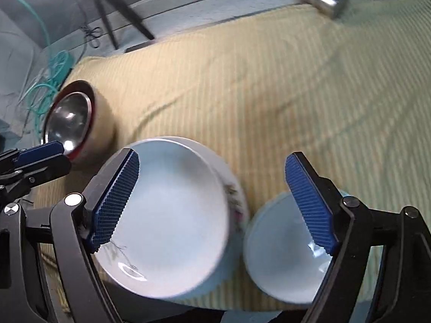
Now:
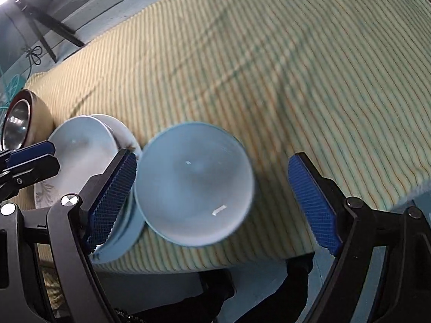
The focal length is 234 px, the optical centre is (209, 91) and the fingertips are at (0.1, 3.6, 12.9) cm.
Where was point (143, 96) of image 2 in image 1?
[242, 128]
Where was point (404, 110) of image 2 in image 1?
out of view
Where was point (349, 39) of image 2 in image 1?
out of view
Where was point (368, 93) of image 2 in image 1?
out of view
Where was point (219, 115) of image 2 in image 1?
[327, 167]
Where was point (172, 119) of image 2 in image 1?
[276, 162]
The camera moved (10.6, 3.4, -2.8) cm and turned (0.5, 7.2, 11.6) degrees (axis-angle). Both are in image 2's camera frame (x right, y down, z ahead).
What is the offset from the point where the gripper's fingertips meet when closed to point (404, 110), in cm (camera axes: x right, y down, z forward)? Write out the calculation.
Match in image 1: out of view, so can't triangulate
Estimated depth ≈ 19.4 cm
Right of the camera ≈ 21.9 cm
Down from the camera ≈ 2.1 cm
From the fingertips = (right, down, depth) - fingertips = (21.9, 2.1, 19.4) - (0.1, 3.6, 12.9) = (21.8, -1.5, 6.5) cm
Would the fingertips close on that exact spot? no
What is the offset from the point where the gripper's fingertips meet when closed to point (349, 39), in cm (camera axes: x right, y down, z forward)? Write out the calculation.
Match in image 1: out of view, so can't triangulate
Estimated depth ≈ 25.2 cm
Right of the camera ≈ 17.7 cm
Down from the camera ≈ -6.5 cm
From the fingertips = (right, down, depth) - fingertips = (17.7, -6.5, 25.2) - (0.1, 3.6, 12.9) = (17.6, -10.1, 12.3) cm
Would the fingertips close on that exact spot? no
